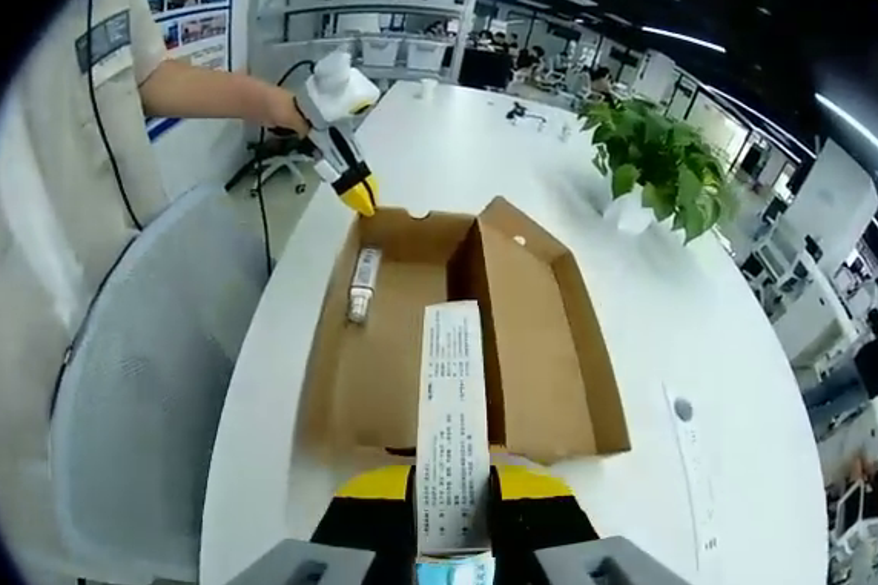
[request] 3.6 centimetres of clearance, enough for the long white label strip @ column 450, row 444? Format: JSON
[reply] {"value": true}
